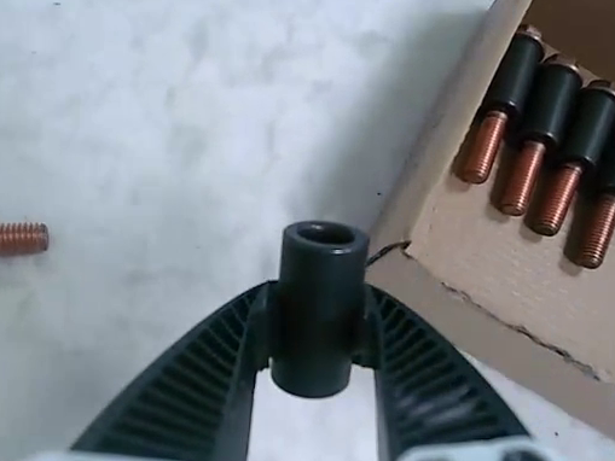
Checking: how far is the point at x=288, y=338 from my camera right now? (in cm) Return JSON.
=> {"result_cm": 12.6}
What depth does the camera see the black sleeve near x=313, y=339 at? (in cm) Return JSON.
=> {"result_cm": 12.4}
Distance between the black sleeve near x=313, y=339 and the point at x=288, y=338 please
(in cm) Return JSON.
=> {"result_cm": 0.6}
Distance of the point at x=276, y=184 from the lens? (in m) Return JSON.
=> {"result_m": 0.197}
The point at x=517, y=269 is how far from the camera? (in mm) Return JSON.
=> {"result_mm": 202}
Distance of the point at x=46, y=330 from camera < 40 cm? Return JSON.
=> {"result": true}
